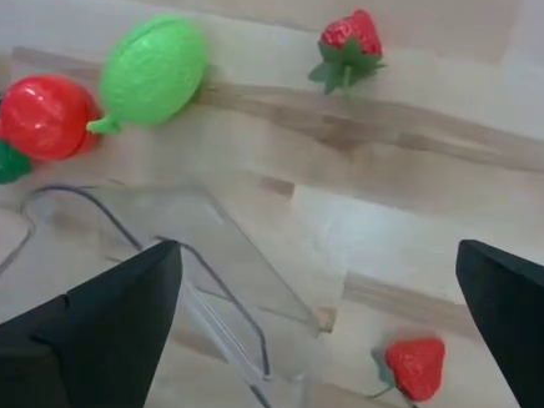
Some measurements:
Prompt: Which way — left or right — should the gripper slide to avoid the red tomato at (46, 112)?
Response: right

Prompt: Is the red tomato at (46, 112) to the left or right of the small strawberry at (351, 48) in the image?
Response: left

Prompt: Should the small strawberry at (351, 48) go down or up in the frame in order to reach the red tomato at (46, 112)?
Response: down

